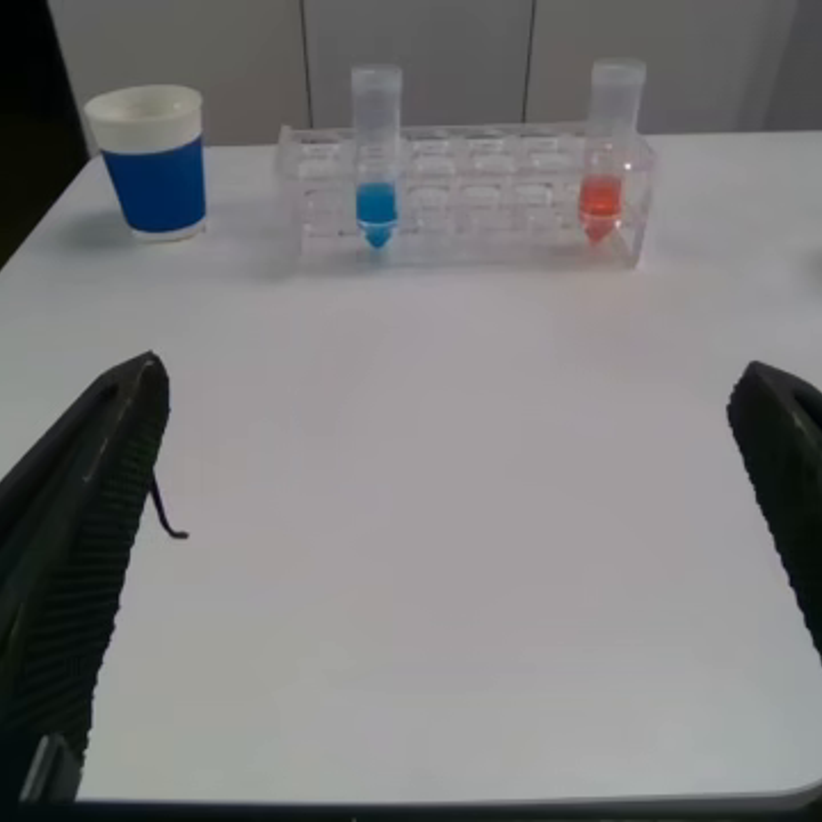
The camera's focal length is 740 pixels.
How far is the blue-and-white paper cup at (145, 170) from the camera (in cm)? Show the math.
Physical span ≈ 10.7 cm
Edge pixels: (141, 88), (149, 241)
Span in pixels = √((149 − 141)² + (241 − 88)²) = 153 px
Distance = focal length × physical span / span in pixels = 740 × 10.7 / 153 = 51.8 cm
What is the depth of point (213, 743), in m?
0.251
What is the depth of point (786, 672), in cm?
26.5
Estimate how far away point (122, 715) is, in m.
0.259
